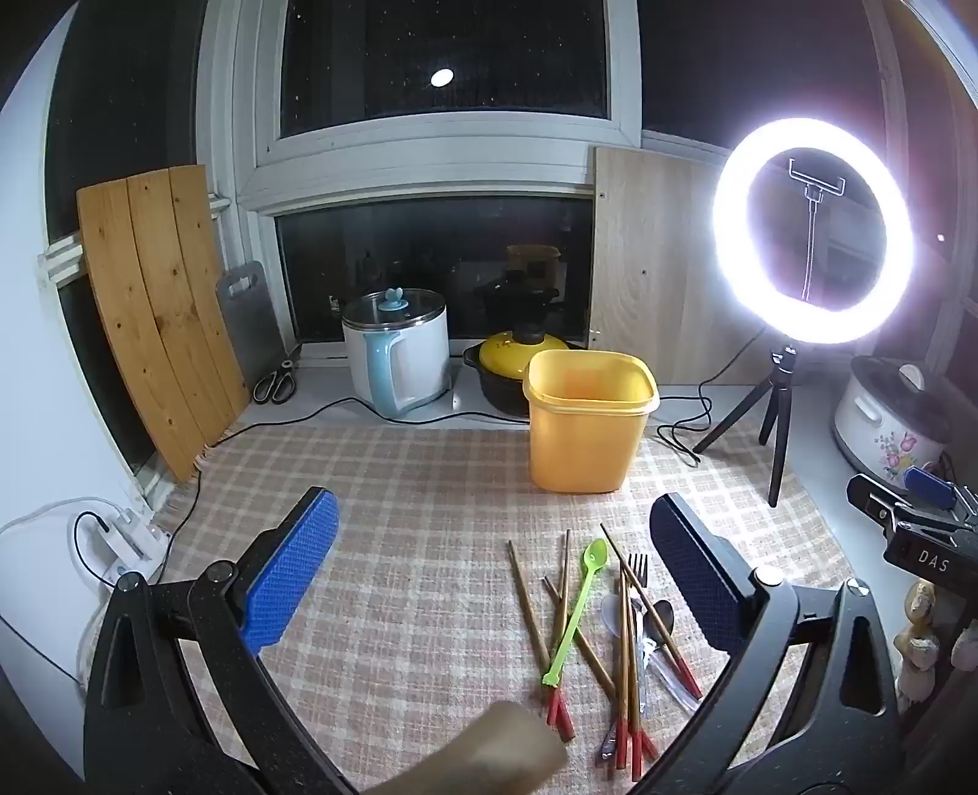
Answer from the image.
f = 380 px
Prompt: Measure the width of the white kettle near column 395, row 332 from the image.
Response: 15.7 centimeters

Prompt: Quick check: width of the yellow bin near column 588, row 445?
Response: 12.2 centimeters

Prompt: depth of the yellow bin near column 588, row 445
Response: 38.7 centimeters

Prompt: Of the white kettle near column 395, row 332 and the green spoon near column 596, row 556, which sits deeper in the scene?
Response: the white kettle

